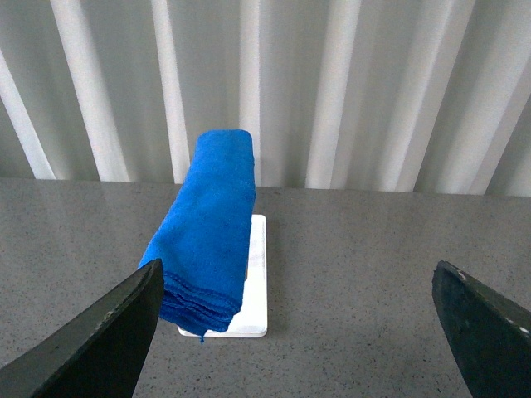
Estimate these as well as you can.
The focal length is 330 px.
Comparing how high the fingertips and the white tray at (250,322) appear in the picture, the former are higher.
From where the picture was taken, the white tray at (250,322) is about 16 in away.
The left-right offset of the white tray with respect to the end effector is 1 in left.
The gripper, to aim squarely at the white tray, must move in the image down.
